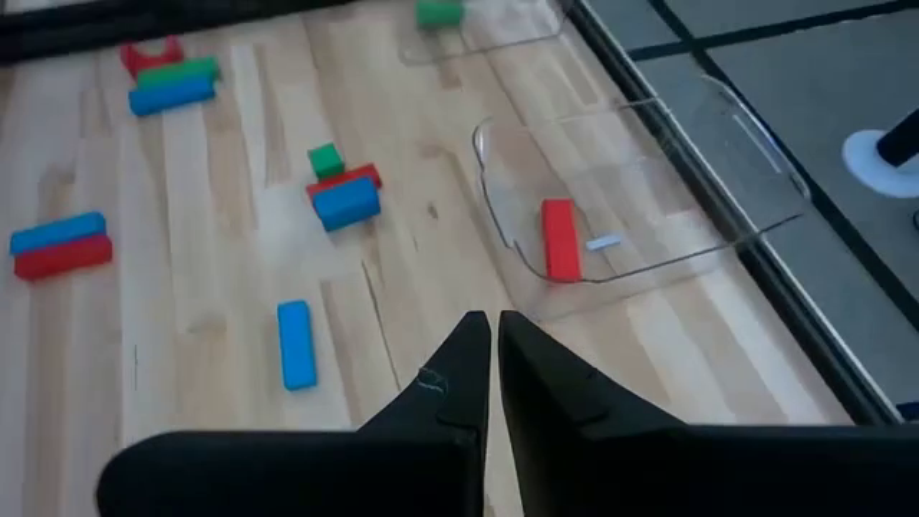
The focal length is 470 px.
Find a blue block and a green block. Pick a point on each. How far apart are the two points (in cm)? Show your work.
Blue block: at (295, 331), depth: about 40.3 cm
Green block: at (196, 66), depth: about 55.5 cm
Gap in the image plane: about 33.9 cm
Depth gap = 55.5 - 40.3 = 15.2 cm
Straight-line distance = sqrt(gap in the image plane^2 + depth gap^2) = sqrt(33.9^2 + 15.2^2) = 37.2 cm
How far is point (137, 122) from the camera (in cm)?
53.1
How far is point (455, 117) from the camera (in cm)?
54.7
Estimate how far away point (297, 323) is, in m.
0.41
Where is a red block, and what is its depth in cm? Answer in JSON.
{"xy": [560, 231], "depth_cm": 45.4}
